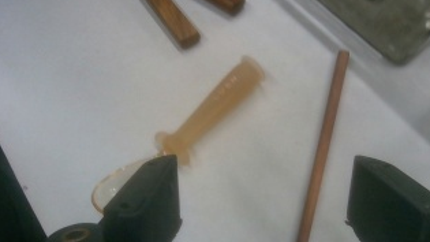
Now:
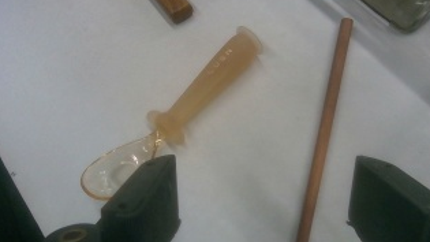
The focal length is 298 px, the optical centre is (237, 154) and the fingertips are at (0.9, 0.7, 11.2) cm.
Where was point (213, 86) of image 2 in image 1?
[218, 110]
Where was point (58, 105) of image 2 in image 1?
[70, 124]
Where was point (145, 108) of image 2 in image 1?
[153, 130]
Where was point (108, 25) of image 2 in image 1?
[120, 48]
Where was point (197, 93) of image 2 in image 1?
[203, 116]
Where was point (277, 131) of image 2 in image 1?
[277, 154]
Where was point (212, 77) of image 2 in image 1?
[217, 101]
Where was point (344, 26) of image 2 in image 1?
[341, 58]
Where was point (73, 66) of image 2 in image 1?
[85, 86]
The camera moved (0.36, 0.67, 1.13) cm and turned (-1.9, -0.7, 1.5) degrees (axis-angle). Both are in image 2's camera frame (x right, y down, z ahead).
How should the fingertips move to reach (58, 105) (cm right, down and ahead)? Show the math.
Match in image 1: (70, 124)
Lens distortion: small
Corrected for the turn = (70, 124) rotated by (1.9, 0.7, -1.5) degrees = (73, 119)
Parallax in x = 73 - 58 = 15 px
Pixels from centre = 73 - 237 = -164 px
Depth = (focal length × move right - pixels from centre × move ahead) / parallax = (298 × 0.36 - (-164) × 1.13) / 15 = (107.28 - (-185.32)) / 15 = 292.6 / 15 = 19.5 cm
Right of the camera = (x - centre x) × depth / focal length = (58 - 237) × 19.5 / 298 = -11.7 cm
Down from the camera = (y - centre y) × depth / focal length = (105 - 154) × 19.5 / 298 = -3.2 cm
From the fingertips = (right, down, depth) - fingertips = (-11.7, -3.2, 19.5) - (0.9, 0.7, 11.2) = (-12.6, -3.9, 8.3) cm
Between the fingers? no
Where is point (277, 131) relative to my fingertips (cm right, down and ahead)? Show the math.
Match in image 1: (277, 154)
Lens distortion: small
Corrected for the turn = (277, 154) rotated by (1.9, 0.7, -1.5) degrees = (281, 143)
Parallax in y = 143 - 131 = 12 px
Pixels from centre = 143 - 154 = -11 px
Depth = (focal length × move down - pixels from centre × move ahead) / parallax = (298 × 0.67 - (-11) × 1.13) / 12 = (199.66 - (-12.43)) / 12 = 212.09 / 12 = 17.7 cm
Right of the camera = (x - centre x) × depth / focal length = (277 - 237) × 17.7 / 298 = 2.4 cm
Down from the camera = (y - centre y) × depth / focal length = (131 - 154) × 17.7 / 298 = -1.4 cm
From the fingertips = (right, down, depth) - fingertips = (2.4, -1.4, 17.7) - (0.9, 0.7, 11.2) = (1.5, -2.1, 6.5) cm
Between the fingers? no
